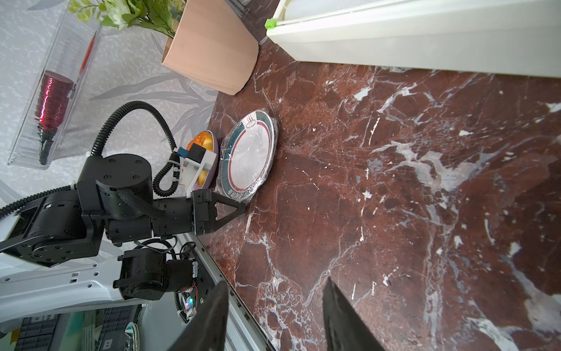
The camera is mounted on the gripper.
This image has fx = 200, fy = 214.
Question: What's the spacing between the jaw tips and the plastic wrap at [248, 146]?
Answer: 35.8 cm away.

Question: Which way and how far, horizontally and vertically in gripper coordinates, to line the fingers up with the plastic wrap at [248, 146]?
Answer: You'd move 6.0 cm to the left and 5.0 cm down.

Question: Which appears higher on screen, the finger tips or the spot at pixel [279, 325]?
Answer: In the image, the finger tips appear higher than the spot at pixel [279, 325].

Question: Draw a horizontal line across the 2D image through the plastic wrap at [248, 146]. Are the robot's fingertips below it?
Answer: Yes.

